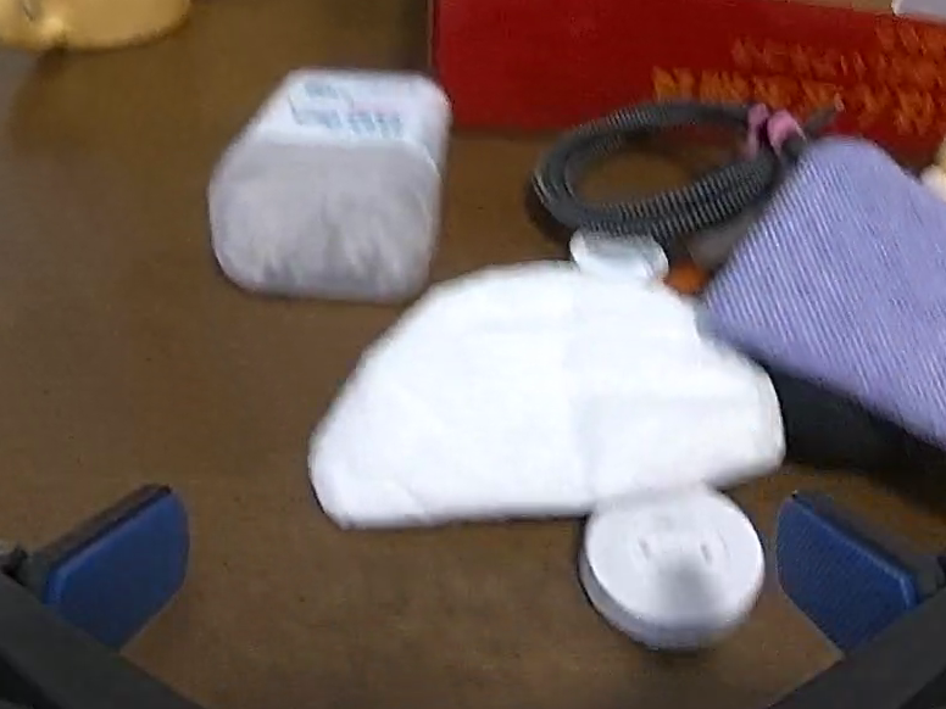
[request] To end up at the purple cloth at 911,312, should the wrapped tissue pack be nudged left or right?
[reply] Right.
[request] The round white lid is where the red cardboard box at 740,56 needs to go. Does it have to move closer to the camera or farther from the camera?
[reply] Closer.
[request] left or right: which way does the purple cloth at 911,312 go to reach the round white lid?
[reply] Left.
[request] Toward which side of the frame must the purple cloth at 911,312 be moved to get to the white cloth at 545,391? Say left or right.
[reply] Left.
[request] To reach where the red cardboard box at 740,56 sits, must the white cloth at 545,391 move closer to the camera or farther from the camera?
[reply] Farther.
[request] Is the wrapped tissue pack too wide for gripper fingers that max out at 100 millimeters? (yes/no)
[reply] No.
[request] Which way along the image's horizontal axis does the white cloth at 545,391 need to go to meet the red cardboard box at 740,56? Reply with left or right.
[reply] Right.
[request] Would carrying the red cardboard box at 740,56 to the purple cloth at 911,312 move it farther from the camera or closer to the camera?
[reply] Closer.
